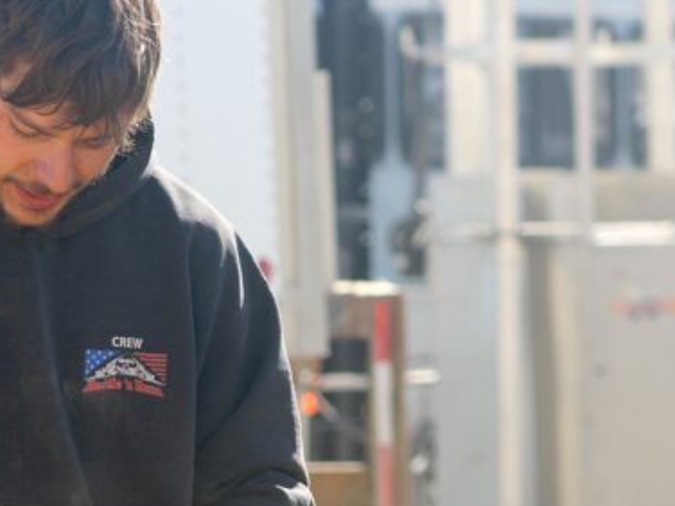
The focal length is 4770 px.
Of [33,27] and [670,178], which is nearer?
[33,27]

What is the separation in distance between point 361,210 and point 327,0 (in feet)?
3.96

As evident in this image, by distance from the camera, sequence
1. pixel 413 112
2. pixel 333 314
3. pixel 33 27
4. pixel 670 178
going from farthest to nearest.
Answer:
pixel 413 112
pixel 670 178
pixel 333 314
pixel 33 27

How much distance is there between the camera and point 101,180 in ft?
18.4

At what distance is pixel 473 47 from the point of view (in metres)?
19.7

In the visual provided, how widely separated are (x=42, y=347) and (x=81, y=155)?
0.94ft

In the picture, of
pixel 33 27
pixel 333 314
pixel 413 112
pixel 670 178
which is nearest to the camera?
pixel 33 27

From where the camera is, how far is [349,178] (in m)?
23.1

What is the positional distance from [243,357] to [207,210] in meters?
0.19

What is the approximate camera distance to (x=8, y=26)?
516cm

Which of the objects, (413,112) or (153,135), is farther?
(413,112)

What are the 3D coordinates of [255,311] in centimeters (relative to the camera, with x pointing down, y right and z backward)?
(7, -10, -593)

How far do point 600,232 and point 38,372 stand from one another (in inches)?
572

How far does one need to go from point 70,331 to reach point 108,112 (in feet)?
1.42

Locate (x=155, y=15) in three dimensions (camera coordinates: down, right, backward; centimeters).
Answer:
(-27, -20, -536)

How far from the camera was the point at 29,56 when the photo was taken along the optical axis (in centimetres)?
514

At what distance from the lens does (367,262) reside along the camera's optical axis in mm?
22518

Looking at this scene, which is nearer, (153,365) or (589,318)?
(153,365)

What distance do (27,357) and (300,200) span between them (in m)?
9.26

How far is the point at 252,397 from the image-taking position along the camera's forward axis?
580 cm

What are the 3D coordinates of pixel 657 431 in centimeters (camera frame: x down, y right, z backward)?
(73, 130, -1943)

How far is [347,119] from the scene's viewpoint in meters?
23.5

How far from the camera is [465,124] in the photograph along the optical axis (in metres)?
20.6
